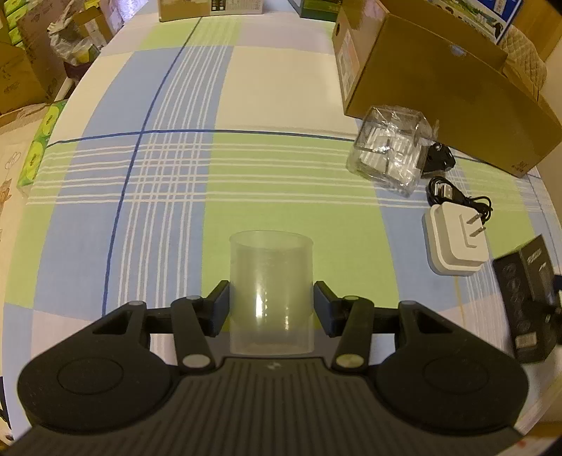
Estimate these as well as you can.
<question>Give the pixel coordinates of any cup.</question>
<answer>(270, 291)</answer>
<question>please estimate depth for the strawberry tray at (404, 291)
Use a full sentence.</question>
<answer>There isn't a strawberry tray in this view.</answer>
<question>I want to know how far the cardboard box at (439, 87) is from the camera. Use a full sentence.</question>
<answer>The cardboard box at (439, 87) appears at a camera distance of 0.20 meters.</answer>
